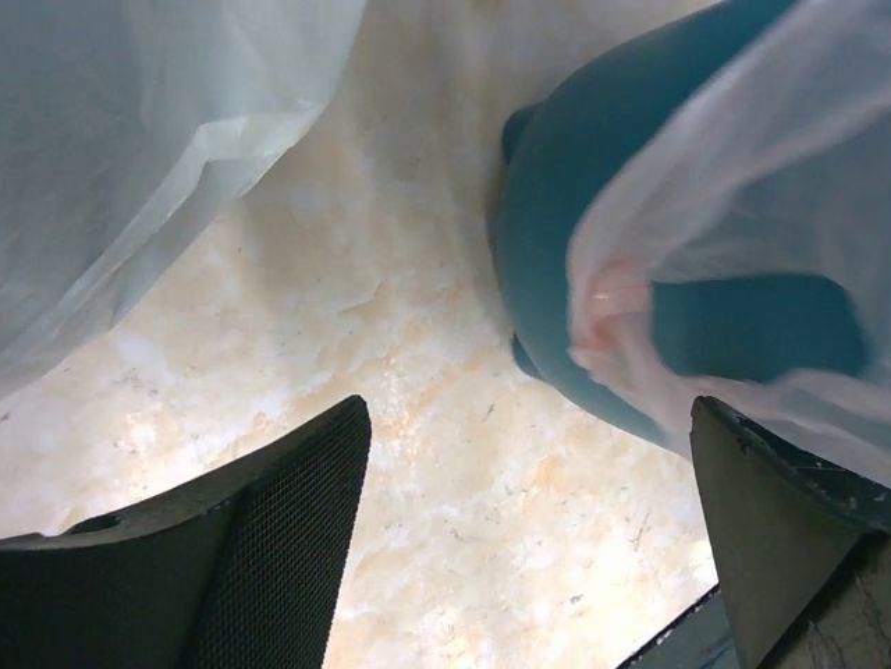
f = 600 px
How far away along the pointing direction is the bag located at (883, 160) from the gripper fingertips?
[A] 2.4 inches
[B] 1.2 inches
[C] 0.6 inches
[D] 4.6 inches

B

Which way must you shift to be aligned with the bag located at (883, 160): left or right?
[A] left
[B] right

B

